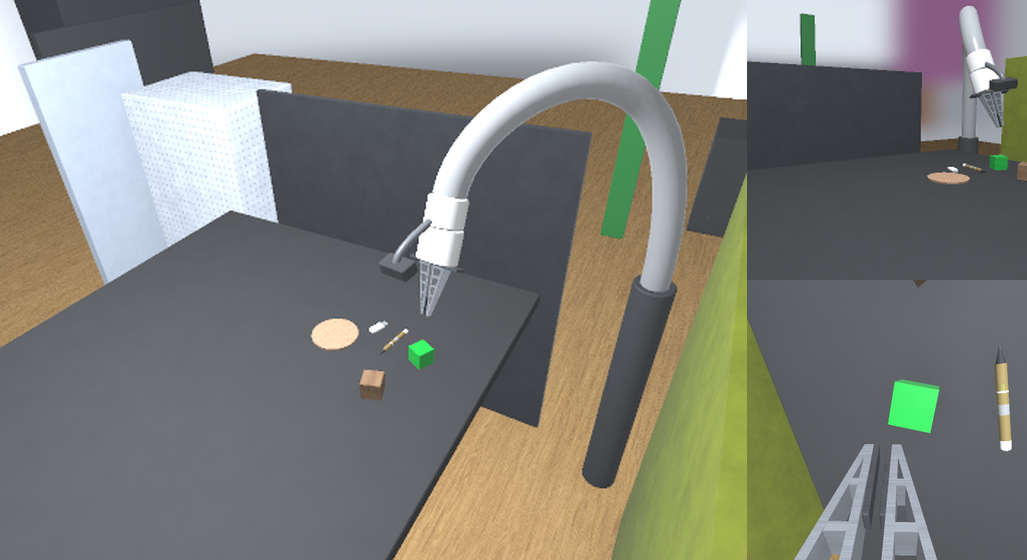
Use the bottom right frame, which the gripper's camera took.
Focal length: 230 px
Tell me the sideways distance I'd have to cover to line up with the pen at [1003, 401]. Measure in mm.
Best guess: 93 millimeters right.
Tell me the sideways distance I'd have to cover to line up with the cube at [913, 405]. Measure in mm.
Best guess: 16 millimeters right.
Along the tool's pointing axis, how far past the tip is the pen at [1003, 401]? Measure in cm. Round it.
Still 9 centimeters.
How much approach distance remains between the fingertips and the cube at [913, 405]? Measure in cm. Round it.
Roughly 7 centimeters.
